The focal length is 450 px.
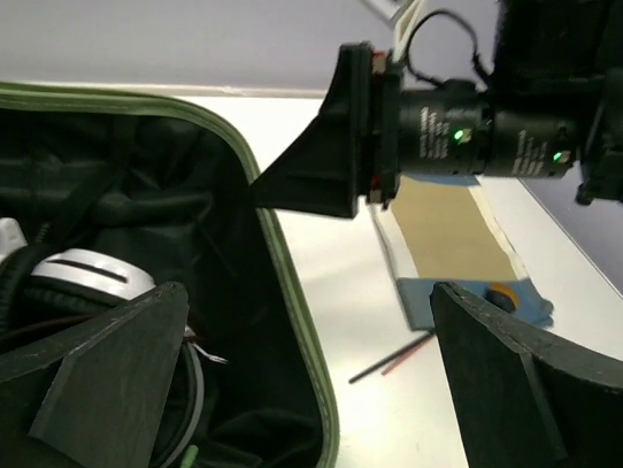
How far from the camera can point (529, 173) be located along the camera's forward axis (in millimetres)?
272

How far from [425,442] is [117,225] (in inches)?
15.21

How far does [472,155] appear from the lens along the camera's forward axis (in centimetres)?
27.0

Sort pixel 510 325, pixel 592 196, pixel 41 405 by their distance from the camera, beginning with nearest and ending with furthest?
pixel 41 405
pixel 510 325
pixel 592 196

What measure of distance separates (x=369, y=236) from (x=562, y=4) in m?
0.424

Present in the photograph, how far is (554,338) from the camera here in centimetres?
9.2

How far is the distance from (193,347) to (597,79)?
0.321m

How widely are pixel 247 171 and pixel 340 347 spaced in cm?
21.4

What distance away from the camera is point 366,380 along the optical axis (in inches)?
18.84

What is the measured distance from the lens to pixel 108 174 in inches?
18.93

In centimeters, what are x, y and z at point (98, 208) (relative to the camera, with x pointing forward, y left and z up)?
(45.3, 21.2, 2.5)

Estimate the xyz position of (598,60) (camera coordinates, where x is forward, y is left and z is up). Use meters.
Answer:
(0.230, -0.151, 0.091)

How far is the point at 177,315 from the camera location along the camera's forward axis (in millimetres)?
142

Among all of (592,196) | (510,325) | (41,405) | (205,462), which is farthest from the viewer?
(205,462)

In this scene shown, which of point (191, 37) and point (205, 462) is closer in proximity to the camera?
point (205, 462)

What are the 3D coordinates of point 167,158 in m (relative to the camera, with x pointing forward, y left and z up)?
(0.513, 0.163, 0.086)

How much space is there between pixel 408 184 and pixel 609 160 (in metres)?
0.477

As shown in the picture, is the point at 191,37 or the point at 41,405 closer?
the point at 41,405

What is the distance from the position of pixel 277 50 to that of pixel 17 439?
748 millimetres

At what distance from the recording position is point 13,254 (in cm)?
33.8

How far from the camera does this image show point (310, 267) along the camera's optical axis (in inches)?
21.63

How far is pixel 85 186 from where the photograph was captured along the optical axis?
45.9 centimetres
